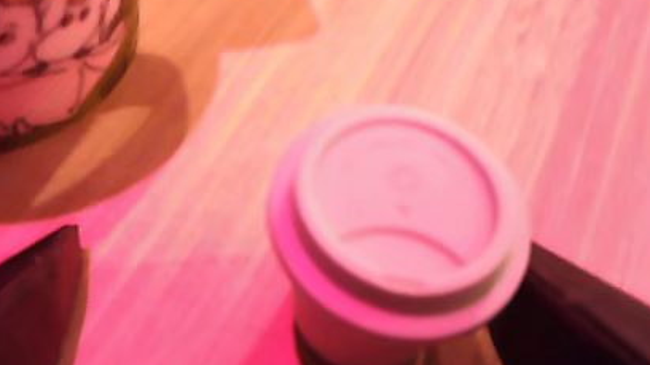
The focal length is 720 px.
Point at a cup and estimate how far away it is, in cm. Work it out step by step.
Position in the image: (400, 225)
Opposite edges: (336, 116), (447, 339)
Apparent span = √((447 - 336)² + (339 - 116)²) = 249 px
True span ≈ 3.3 cm
Distance = focal length × true span / apparent span = 720 × 3.3 / 249 = 9.5 cm
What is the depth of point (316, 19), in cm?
17.6
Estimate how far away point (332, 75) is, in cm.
16.5
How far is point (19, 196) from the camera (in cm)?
14.4
